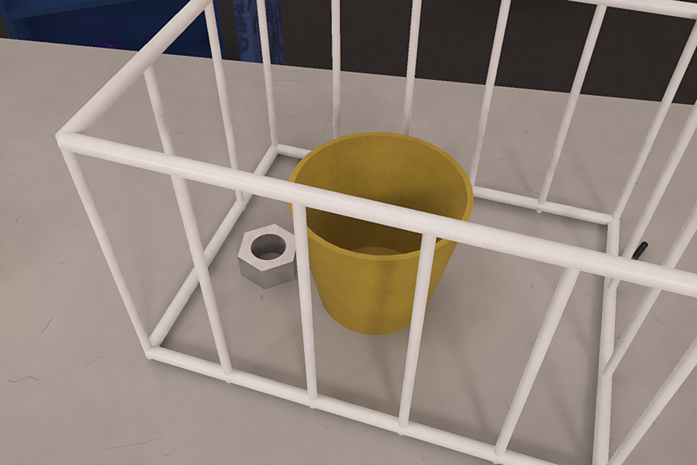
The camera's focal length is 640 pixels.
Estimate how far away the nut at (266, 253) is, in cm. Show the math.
Real size ≈ 3.6 cm
Endpoints: (259, 228), (276, 285)
Size in pixels = √((276 − 259)² + (285 − 228)²) = 59 px
Distance = focal length × real size / size in pixels = 640 × 3.6 / 59 = 39.1 cm
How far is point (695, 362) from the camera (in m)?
0.212
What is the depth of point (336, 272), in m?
0.306
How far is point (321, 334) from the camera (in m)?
0.352
